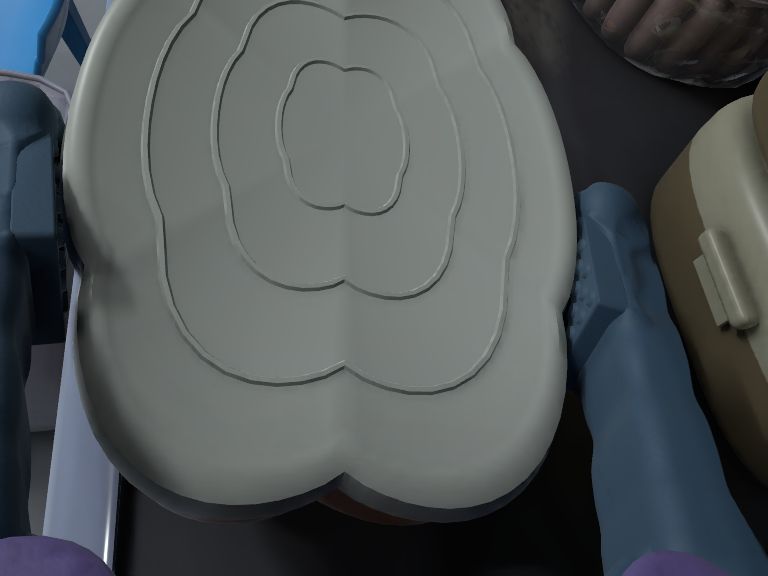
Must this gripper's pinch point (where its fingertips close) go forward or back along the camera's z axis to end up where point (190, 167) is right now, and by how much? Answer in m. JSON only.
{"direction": "back", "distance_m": 0.024}

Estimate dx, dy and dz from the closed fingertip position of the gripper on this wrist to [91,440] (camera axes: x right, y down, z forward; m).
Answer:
(-0.052, 0.051, 0.006)

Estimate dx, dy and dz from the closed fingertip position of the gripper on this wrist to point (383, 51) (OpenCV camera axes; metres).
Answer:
(0.011, -0.031, 0.002)

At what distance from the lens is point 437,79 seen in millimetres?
136

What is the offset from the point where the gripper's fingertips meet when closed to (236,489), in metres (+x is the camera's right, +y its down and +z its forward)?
(-0.009, 0.046, -0.047)

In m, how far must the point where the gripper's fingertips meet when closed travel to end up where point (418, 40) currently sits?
0.04

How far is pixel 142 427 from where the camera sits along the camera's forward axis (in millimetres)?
88

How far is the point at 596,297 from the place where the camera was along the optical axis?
0.361 ft

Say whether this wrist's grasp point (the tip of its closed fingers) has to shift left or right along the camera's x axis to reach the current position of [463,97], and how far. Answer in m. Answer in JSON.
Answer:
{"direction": "right", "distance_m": 0.028}

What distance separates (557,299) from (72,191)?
0.08m

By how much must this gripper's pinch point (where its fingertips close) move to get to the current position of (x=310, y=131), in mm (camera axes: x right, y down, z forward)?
(-2, -10, -13)

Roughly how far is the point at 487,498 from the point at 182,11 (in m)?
0.10

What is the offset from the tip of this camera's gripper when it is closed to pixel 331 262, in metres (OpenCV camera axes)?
(0.002, 0.014, -0.025)

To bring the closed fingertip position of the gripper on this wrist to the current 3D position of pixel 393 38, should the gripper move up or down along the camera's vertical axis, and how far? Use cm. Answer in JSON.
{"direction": "up", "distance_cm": 3.5}

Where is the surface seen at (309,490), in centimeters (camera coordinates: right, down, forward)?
(-1.0, 2.8, 9.0)

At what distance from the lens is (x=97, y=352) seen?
0.298 feet

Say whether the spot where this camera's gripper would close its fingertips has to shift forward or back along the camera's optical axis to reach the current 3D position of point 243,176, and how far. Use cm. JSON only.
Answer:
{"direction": "back", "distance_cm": 2.2}

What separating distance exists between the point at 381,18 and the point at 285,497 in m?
0.10

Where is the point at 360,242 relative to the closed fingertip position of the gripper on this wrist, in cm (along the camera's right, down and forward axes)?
(0.7, 1.1, -2.2)

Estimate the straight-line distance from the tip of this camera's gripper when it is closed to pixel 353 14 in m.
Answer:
0.04
